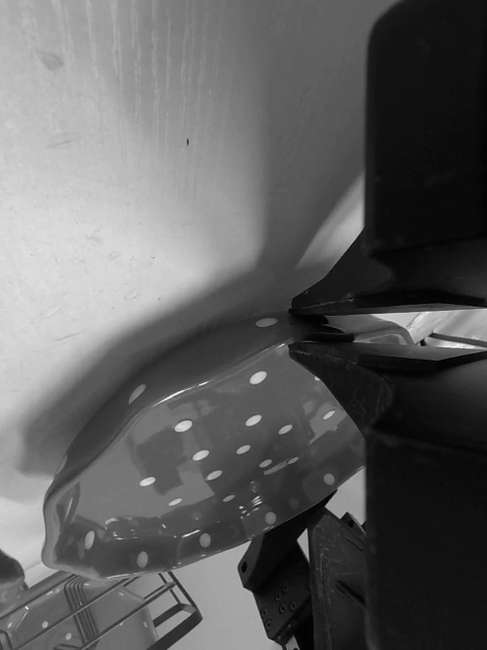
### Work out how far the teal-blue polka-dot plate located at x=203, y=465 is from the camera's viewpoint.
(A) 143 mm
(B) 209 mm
B

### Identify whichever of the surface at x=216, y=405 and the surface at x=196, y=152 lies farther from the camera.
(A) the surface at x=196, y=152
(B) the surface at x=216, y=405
B

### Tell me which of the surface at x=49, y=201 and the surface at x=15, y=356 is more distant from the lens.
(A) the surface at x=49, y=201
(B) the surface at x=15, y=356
B

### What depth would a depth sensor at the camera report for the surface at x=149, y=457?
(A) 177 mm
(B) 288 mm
A

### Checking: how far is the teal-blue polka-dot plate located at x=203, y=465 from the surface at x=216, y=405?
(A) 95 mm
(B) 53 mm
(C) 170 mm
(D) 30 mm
B

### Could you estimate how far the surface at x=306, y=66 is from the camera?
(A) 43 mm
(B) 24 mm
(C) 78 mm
C

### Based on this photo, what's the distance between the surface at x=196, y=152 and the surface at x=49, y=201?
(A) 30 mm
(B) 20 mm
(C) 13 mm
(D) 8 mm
A

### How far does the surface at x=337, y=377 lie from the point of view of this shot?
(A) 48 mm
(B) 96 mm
B

